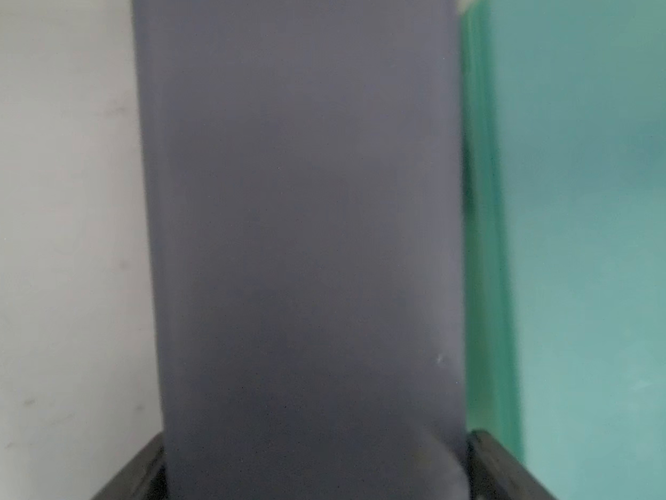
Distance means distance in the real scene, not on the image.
Q: How far off is point [84, 29] from point [655, 25]?
A: 0.143 metres
Q: Report the depth value at point [562, 316].
A: 0.090 metres
Q: Compute the depth of point [87, 360] in camera coordinates.
A: 0.092 metres
Q: What distance separates point [644, 205] from point [108, 55]?
A: 0.141 metres
Q: Estimate the camera's range to point [84, 29].
A: 0.087 metres
